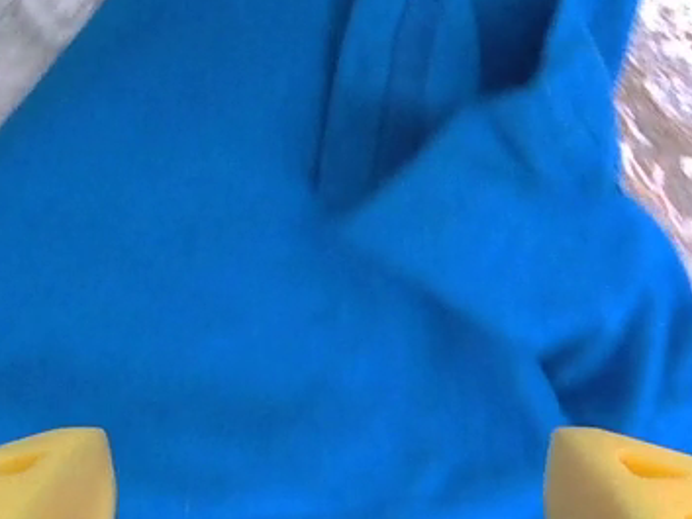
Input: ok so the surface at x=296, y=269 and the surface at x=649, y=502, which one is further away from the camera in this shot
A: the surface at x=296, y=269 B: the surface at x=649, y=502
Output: A: the surface at x=296, y=269
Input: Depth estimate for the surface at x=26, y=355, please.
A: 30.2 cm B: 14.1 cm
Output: B: 14.1 cm
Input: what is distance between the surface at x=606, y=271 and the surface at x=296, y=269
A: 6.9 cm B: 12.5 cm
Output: A: 6.9 cm
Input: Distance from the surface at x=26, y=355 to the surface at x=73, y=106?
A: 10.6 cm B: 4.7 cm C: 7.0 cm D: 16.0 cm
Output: B: 4.7 cm
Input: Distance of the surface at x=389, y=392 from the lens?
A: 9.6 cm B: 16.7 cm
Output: B: 16.7 cm
